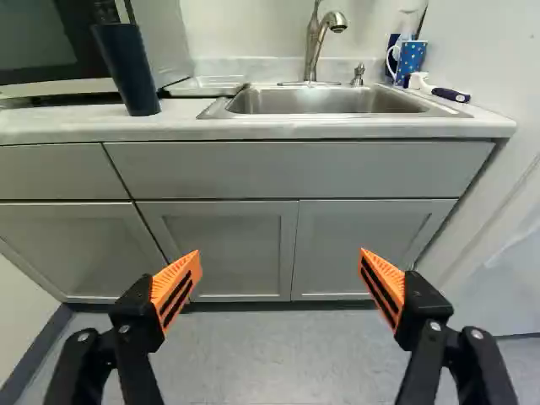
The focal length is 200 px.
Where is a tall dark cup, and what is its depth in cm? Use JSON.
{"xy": [121, 44], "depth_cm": 38.8}
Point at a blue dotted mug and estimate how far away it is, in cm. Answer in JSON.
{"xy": [411, 50], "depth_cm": 70.1}
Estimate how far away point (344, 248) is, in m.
0.65
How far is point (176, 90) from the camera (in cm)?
61.8
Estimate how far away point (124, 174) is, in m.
0.49
